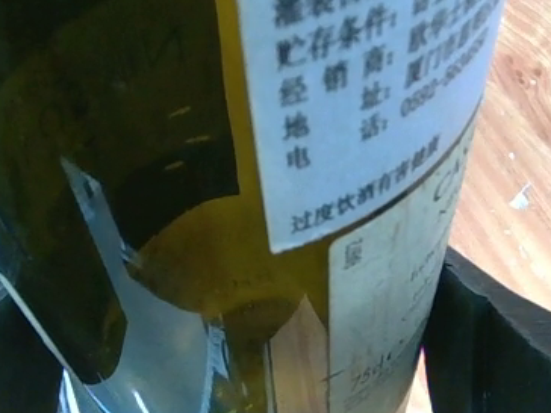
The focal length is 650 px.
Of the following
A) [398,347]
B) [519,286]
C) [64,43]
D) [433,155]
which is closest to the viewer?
[64,43]

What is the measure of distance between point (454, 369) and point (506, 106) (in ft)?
1.051

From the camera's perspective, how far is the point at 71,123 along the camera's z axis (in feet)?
0.182

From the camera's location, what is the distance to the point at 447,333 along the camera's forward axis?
4.65 inches

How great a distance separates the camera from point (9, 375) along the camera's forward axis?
0.107 m

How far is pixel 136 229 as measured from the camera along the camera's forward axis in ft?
0.212

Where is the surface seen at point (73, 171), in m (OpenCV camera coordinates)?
(-0.019, -0.003, 0.060)

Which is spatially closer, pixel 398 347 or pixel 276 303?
pixel 276 303

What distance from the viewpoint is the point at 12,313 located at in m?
0.107

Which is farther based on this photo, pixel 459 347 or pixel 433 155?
pixel 459 347

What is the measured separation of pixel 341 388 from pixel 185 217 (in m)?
0.045

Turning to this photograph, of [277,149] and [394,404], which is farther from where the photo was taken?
[394,404]

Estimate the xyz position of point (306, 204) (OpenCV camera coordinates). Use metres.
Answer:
(0.003, 0.000, 0.064)

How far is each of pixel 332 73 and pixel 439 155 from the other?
0.075ft

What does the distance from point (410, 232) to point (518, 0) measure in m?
0.396

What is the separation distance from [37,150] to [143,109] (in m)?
0.012

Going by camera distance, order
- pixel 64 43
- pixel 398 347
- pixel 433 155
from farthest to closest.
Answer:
pixel 398 347 → pixel 433 155 → pixel 64 43

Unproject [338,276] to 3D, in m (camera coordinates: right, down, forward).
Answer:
(0.007, 0.008, 0.075)

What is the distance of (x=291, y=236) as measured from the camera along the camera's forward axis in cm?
6.7

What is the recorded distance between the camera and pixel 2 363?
103 mm

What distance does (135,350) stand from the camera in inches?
3.24

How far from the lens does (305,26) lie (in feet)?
0.163
